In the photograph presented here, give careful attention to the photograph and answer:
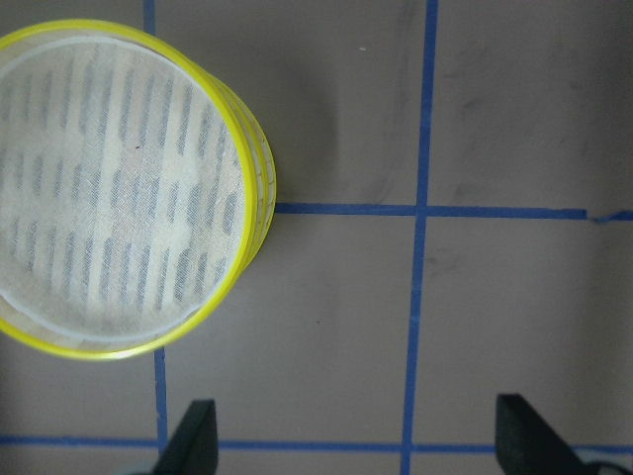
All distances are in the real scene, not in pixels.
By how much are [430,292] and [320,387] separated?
0.466ft

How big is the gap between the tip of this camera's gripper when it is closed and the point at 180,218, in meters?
0.226

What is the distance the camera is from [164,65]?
302 mm

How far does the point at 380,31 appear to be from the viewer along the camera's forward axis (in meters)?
0.392

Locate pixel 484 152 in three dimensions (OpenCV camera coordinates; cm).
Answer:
(14.5, -7.3, 41.1)

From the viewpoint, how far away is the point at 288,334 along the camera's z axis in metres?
0.439

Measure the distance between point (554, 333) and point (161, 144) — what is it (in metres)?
0.393

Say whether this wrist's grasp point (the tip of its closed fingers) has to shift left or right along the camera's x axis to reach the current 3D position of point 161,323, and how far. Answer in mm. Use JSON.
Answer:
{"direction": "left", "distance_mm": 130}

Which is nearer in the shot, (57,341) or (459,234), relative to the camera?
(57,341)

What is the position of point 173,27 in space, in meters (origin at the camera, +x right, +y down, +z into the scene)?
(-0.127, -0.177, 0.390)

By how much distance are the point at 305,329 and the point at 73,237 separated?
0.215 meters

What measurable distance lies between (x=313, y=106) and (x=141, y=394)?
32.2 cm

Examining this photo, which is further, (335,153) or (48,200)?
(335,153)

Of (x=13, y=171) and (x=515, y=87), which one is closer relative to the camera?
(x=13, y=171)

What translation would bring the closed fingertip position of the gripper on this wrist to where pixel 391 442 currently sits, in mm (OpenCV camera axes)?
(58, 150, 300)

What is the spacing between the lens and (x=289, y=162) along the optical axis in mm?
411

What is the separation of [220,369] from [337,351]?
11.6 cm

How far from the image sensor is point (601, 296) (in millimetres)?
436

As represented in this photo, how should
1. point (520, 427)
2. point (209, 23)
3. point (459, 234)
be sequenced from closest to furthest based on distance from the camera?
1. point (520, 427)
2. point (209, 23)
3. point (459, 234)

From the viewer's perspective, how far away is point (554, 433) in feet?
0.390

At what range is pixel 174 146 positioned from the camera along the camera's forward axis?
1.071ft

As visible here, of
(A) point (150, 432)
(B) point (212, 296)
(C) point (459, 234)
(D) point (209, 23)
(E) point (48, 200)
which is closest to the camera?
(B) point (212, 296)

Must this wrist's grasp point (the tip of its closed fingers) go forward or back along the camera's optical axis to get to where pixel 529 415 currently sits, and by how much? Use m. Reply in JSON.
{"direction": "back", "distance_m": 0.031}

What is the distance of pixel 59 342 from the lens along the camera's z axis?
31.8 cm

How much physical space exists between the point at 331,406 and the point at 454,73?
0.332 m

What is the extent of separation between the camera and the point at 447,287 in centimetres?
43.3

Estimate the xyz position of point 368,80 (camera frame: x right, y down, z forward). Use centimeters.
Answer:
(4.0, -13.4, 39.9)
